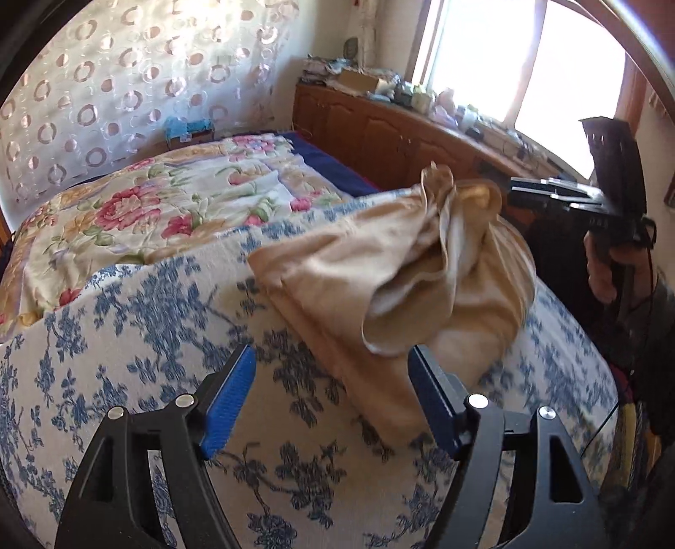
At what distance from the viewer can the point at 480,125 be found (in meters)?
1.121

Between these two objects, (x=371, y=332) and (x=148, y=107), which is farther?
(x=148, y=107)

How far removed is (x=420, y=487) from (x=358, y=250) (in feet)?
0.522

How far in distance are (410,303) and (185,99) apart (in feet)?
6.143

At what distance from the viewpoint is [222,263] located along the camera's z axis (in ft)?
0.663

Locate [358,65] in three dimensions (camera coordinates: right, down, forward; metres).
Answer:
(0.212, -1.604, 1.409)

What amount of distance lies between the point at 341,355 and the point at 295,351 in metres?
0.033

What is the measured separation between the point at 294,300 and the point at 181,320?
84 mm

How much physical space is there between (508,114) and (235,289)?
1.767 meters

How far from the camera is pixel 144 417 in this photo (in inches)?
2.39

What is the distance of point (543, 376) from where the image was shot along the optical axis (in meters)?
0.180

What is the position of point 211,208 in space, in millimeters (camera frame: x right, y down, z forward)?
(-338, -213, 665)

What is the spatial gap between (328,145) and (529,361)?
1.840 meters

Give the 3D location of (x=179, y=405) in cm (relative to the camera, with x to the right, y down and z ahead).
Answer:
(-4.8, 3.9, 6.6)

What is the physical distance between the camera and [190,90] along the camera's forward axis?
1152 millimetres

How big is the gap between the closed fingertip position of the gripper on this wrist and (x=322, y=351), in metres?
0.029

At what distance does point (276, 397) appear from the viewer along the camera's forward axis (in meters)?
0.143

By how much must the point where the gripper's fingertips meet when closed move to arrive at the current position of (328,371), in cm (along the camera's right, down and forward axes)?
(-0.1, 2.1, 2.8)

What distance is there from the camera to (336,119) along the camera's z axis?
1.512 m

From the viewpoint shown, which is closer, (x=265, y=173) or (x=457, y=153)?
(x=265, y=173)

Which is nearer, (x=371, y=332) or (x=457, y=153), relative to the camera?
(x=371, y=332)

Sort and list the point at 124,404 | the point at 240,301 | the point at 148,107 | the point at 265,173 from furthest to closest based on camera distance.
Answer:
the point at 148,107 > the point at 265,173 > the point at 240,301 > the point at 124,404

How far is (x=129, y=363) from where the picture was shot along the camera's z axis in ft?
0.432

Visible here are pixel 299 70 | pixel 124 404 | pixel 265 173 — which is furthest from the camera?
pixel 299 70

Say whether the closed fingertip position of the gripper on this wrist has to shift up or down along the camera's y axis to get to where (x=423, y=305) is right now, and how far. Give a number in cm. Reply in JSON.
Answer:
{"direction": "up", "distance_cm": 2.1}

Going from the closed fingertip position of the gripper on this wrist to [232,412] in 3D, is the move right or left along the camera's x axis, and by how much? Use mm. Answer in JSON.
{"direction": "left", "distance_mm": 35}

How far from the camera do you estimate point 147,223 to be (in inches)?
23.04
